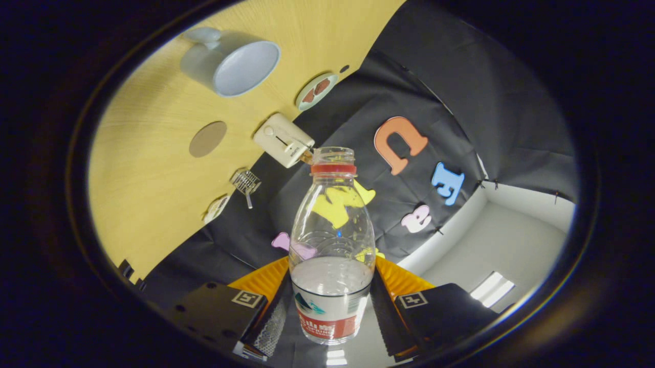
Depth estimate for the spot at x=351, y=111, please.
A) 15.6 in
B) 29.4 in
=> B
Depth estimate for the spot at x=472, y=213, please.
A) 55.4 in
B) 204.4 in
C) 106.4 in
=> A
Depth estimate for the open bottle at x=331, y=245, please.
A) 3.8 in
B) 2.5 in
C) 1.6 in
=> A
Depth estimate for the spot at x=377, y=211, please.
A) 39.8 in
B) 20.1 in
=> A
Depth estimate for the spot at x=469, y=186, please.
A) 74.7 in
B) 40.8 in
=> B
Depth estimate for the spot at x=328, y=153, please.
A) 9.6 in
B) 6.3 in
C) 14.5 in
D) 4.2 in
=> D
